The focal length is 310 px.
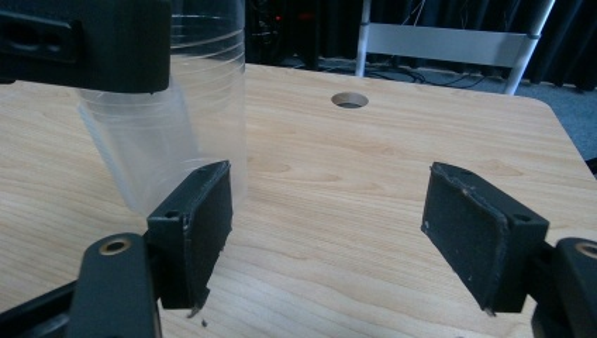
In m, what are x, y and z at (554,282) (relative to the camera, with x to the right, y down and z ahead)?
(0.052, 0.023, 0.062)

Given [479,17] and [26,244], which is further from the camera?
[479,17]

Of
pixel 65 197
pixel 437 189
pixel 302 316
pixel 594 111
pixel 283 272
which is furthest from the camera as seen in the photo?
pixel 594 111

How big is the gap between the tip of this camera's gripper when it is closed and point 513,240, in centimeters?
6.1

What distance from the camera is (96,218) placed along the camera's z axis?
0.829 feet

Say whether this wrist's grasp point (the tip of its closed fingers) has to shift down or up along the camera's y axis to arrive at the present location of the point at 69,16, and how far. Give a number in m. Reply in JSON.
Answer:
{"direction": "up", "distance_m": 0.039}

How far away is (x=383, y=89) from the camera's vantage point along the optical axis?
0.442 metres

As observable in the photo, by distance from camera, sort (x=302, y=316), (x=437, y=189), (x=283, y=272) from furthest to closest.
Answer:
1. (x=283, y=272)
2. (x=302, y=316)
3. (x=437, y=189)

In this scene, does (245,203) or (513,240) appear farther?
(245,203)

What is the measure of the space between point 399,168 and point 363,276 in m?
0.130

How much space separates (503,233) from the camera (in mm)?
67

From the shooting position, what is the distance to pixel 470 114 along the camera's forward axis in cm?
38.2

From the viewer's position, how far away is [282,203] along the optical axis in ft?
0.867

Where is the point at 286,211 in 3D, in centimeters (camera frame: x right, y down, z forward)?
(-1.0, 3.6, 25.6)

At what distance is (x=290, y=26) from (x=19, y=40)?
2.123m

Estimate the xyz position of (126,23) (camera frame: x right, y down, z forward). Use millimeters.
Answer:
(-38, -33, 68)

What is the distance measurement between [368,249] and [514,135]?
245mm

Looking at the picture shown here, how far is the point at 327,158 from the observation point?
12.38 inches

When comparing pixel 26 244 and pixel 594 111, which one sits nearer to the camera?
pixel 26 244

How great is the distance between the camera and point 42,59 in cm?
6.8

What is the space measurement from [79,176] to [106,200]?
55 millimetres

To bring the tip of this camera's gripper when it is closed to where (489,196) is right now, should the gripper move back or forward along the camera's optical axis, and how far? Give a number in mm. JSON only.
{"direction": "back", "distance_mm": 36}

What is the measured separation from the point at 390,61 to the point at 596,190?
1953 millimetres

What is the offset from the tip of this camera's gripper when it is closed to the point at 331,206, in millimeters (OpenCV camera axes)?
(20, 26, 148)

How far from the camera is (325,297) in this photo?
19.7 centimetres

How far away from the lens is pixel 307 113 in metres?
0.390

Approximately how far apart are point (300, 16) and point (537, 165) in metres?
1.754
